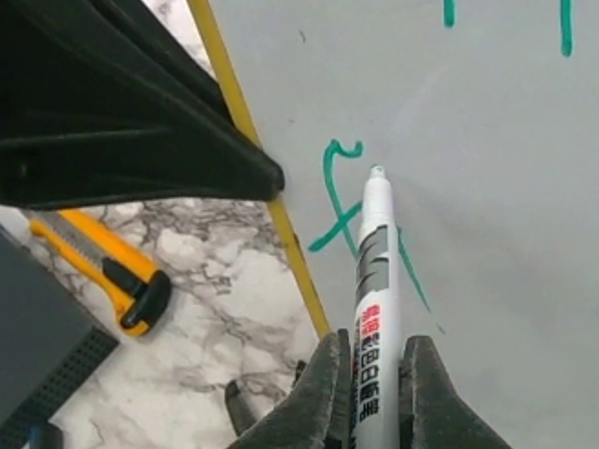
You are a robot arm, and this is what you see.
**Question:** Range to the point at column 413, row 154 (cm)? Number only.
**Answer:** 20.7

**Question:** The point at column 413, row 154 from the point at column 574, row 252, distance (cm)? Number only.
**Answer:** 5.9

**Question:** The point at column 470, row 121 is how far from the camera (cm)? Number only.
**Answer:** 19.4

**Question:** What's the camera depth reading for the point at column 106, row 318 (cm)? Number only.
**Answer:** 43.5

